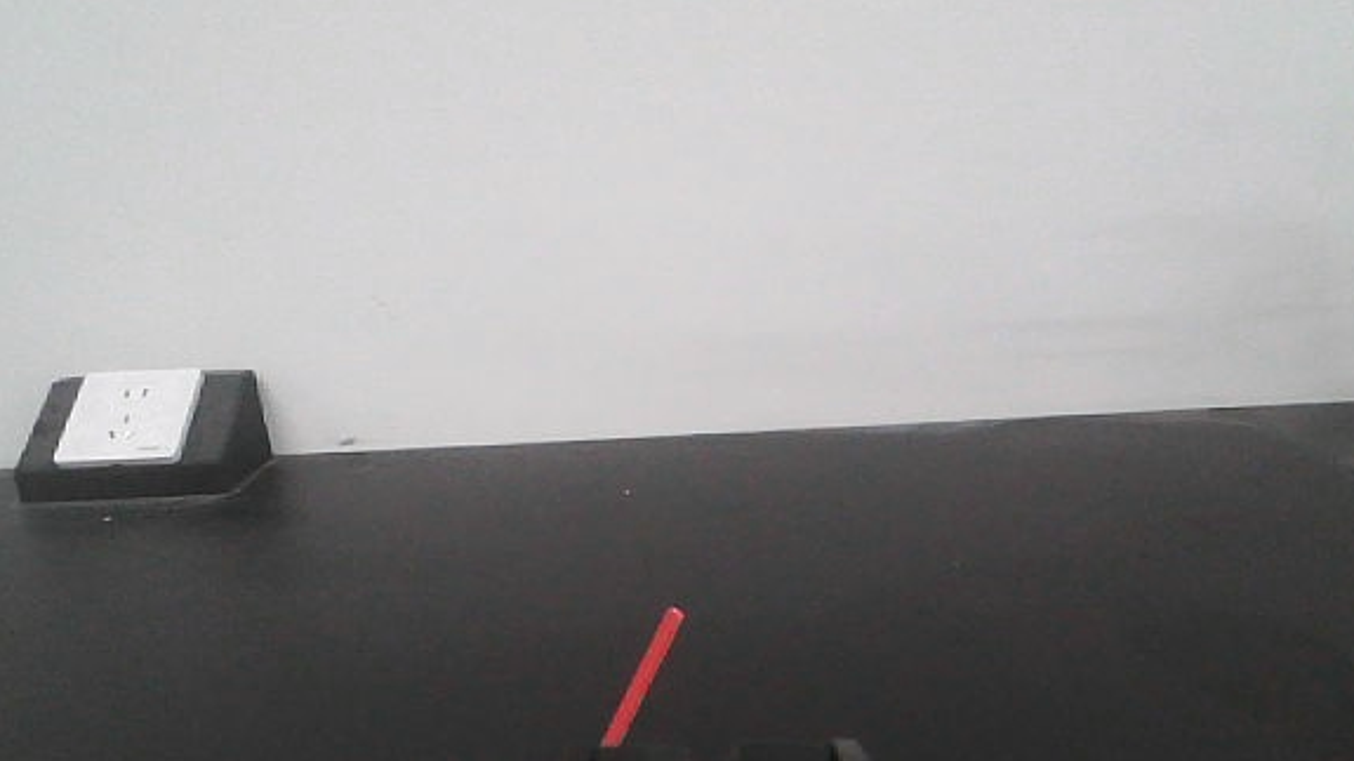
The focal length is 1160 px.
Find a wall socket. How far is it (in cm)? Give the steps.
Position in the image: (133, 415)
Opposite edges: (69, 419), (191, 419)
Apparent size = 191 - 69 = 122 px
Real size: about 8.8 cm
Depth = focal length * real size / apparent size = 1160 * 8.8 / 122 = 83.7 cm
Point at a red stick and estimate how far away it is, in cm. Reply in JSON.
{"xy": [655, 651], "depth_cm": 36.5}
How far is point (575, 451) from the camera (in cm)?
84.9
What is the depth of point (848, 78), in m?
0.80
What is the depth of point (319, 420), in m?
0.88
